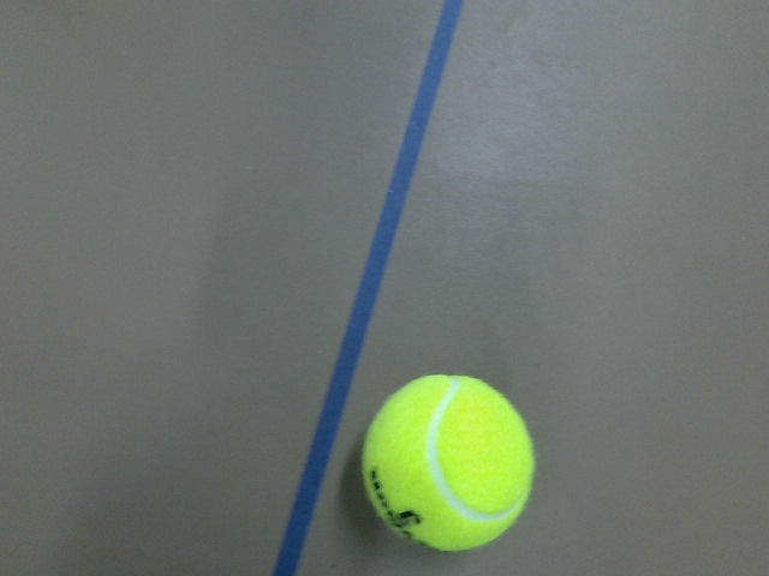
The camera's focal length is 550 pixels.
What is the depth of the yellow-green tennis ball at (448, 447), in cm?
20.5
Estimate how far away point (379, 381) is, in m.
0.267
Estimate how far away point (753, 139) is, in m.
0.298
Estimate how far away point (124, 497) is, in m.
0.253
